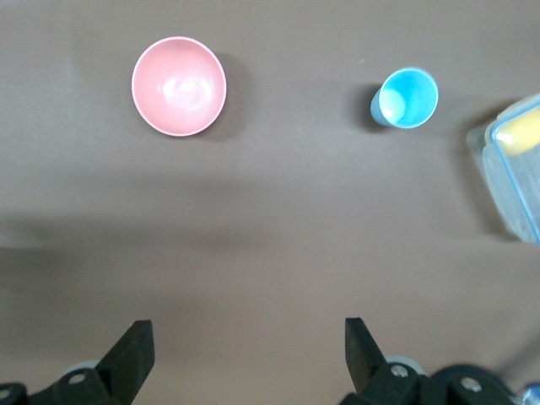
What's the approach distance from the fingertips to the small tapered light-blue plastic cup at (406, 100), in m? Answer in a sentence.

The small tapered light-blue plastic cup at (406, 100) lies ahead of the gripper tips, along the gripper axis, by 0.341 m.

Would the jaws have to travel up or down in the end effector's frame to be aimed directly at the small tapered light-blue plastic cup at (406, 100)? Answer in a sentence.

To aim directly at the small tapered light-blue plastic cup at (406, 100), the end effector must shift, in its own frame, up.

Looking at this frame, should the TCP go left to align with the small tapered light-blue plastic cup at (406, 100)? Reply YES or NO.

NO

